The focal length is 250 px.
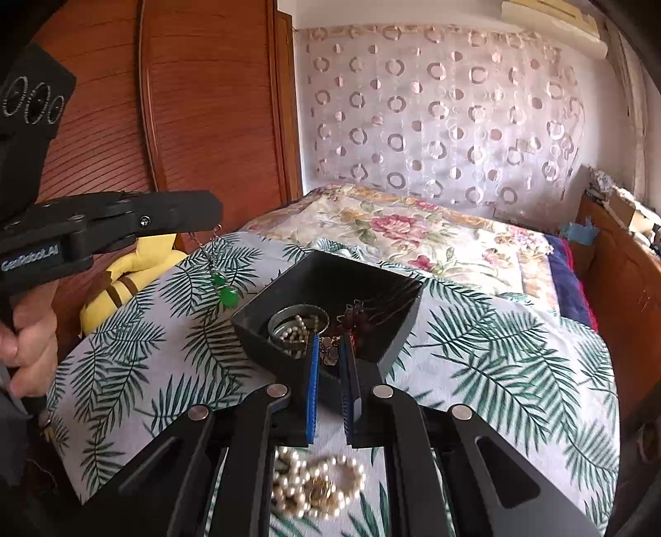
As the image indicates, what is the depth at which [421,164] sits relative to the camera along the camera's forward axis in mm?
1751

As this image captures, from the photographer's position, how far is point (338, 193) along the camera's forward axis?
1.33 meters

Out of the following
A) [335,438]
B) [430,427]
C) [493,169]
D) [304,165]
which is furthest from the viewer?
[304,165]

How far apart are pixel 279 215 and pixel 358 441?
111.9 centimetres

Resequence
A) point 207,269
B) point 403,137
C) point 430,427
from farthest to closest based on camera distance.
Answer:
point 403,137
point 207,269
point 430,427

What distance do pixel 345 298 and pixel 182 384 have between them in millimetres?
198

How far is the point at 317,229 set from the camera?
3.384ft

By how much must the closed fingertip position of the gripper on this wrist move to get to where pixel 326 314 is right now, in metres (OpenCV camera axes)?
(-0.004, -0.001, 0.121)

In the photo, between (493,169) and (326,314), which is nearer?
(326,314)

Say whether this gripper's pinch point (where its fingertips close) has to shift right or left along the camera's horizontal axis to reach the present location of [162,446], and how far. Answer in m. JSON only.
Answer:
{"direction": "left", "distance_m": 0.047}

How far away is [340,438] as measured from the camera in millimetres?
170

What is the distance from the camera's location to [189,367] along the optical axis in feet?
0.74

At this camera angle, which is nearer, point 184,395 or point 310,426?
point 310,426

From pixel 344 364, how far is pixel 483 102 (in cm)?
202.5

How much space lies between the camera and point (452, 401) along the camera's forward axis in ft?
0.60

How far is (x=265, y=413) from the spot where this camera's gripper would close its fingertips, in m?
0.07

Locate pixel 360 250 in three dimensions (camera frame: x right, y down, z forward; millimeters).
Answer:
(103, -92, 823)

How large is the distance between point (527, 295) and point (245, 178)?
1235 millimetres

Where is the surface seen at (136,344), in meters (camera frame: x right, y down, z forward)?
(-0.245, 0.083, 0.247)

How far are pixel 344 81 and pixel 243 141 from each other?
49.23 inches

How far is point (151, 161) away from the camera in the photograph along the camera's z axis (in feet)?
2.12

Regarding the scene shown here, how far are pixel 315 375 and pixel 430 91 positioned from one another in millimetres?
2045

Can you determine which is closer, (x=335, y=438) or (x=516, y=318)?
(x=335, y=438)

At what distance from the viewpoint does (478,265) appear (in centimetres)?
81.8

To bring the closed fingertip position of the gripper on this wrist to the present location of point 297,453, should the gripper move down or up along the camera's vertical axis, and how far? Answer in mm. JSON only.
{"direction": "down", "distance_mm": 96}

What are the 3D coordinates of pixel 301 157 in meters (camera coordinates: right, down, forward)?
(-0.255, -1.139, 2.186)

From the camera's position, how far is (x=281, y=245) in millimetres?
414
